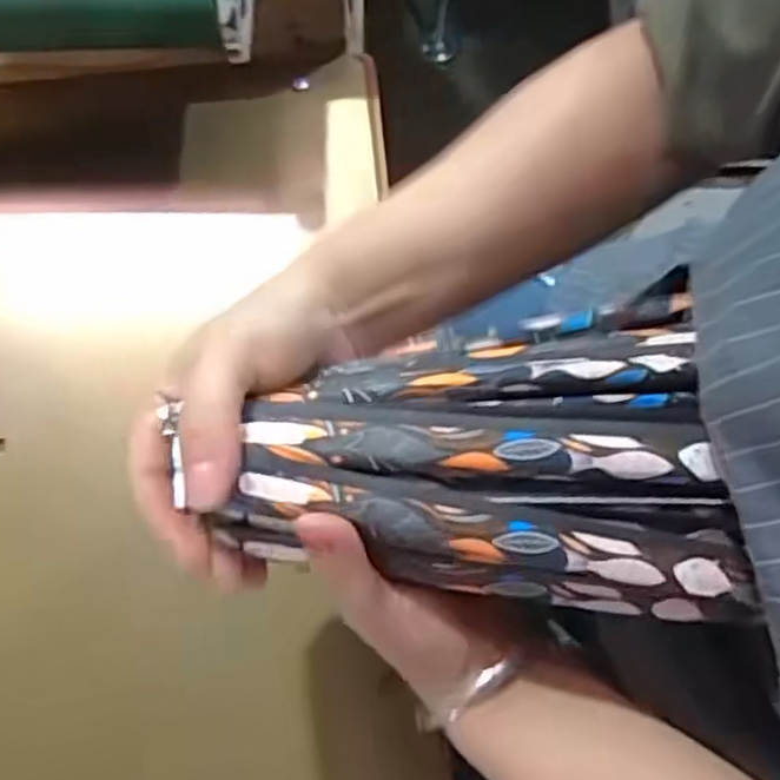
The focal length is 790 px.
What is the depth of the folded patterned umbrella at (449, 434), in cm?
30.0
